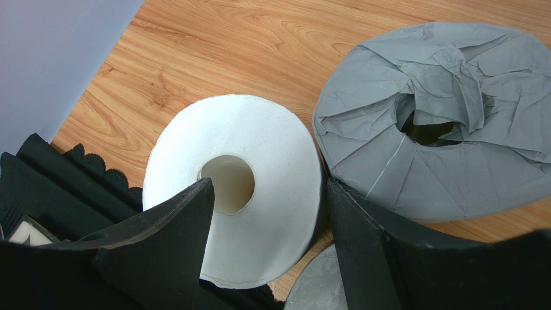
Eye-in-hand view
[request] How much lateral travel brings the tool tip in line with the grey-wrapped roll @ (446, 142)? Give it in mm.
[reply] right 86 millimetres
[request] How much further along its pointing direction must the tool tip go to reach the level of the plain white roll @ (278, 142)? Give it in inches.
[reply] around 0.8 inches
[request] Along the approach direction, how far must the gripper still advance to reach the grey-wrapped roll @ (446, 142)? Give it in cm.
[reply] around 0.8 centimetres
